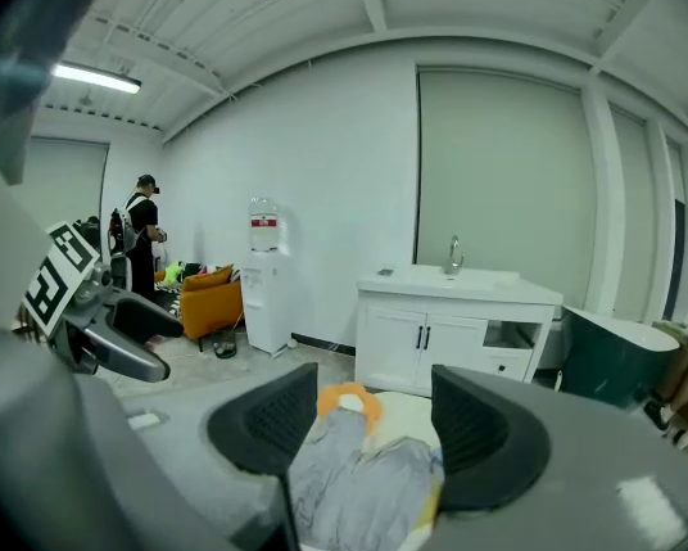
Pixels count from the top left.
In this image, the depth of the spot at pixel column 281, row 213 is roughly 1.65 metres.
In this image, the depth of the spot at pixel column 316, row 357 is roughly 1.61 metres.
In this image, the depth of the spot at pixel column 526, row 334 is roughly 0.74 metres.
